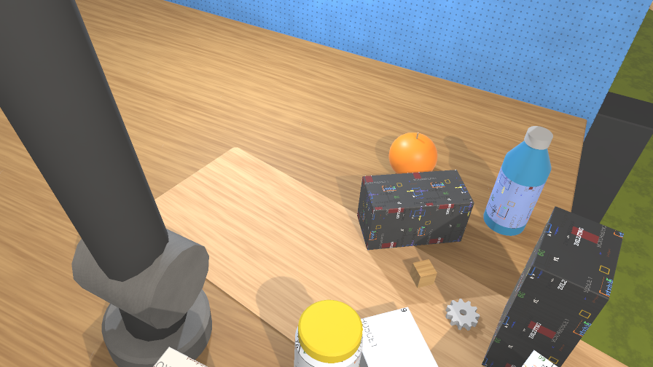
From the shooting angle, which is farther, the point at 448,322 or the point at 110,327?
the point at 448,322

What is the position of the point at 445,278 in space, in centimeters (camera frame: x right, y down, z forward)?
(14.7, 11.7, 64.6)

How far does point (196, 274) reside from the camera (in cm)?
50.0

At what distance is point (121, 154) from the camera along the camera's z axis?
36.6 cm

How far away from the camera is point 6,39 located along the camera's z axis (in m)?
0.271

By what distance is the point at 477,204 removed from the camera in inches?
29.58

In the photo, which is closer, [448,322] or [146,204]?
[146,204]

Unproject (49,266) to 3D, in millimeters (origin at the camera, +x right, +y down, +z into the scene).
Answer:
(-331, 100, 627)

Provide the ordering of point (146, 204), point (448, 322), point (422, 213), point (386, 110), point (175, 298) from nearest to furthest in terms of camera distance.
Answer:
point (146, 204), point (175, 298), point (448, 322), point (422, 213), point (386, 110)

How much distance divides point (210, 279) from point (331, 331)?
226 millimetres

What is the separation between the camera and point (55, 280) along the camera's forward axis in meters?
0.613

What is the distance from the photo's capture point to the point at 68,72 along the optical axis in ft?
0.989

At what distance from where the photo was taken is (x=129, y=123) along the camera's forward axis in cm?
84.4

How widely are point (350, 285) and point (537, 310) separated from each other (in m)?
0.225

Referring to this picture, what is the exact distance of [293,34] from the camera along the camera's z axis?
109.3 cm

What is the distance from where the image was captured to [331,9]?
1018mm

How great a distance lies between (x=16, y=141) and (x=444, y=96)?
0.712 meters

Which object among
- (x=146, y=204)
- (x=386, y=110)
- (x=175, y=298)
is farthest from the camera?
(x=386, y=110)

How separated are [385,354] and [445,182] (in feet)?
0.788

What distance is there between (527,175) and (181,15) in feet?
2.725

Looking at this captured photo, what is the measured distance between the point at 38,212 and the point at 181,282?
1.076 feet

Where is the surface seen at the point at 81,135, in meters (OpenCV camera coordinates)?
(-0.155, -0.030, 0.331)

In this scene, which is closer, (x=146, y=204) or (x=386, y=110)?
(x=146, y=204)
